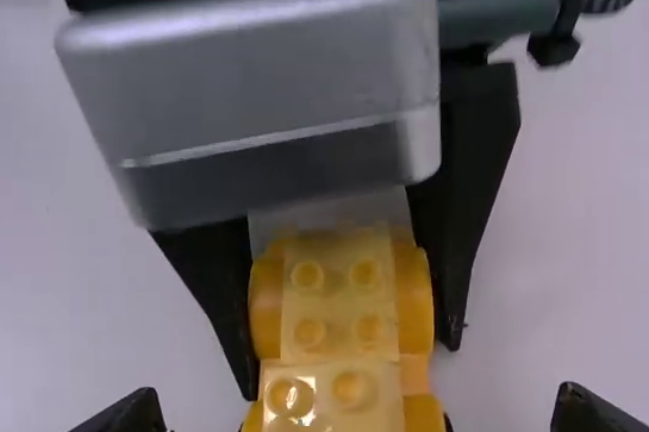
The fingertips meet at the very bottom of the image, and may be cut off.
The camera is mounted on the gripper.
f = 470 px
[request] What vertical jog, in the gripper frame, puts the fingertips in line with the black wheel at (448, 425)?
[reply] 1.2 inches down
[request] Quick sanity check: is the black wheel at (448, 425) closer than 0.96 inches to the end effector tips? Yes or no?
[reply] no
